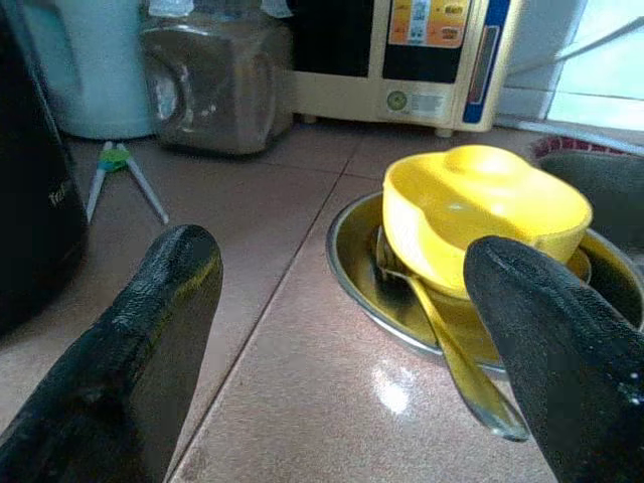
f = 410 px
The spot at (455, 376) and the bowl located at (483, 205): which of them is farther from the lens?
The bowl located at (483, 205) is the farther one.
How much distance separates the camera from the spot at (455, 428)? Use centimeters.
Depth: 16 centimeters.
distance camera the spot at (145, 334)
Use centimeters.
Around 6 centimeters.
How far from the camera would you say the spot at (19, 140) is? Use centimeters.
Close to 18 centimeters.
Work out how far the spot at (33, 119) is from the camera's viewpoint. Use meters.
0.19 meters.
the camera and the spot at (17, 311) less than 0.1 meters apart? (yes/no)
No.
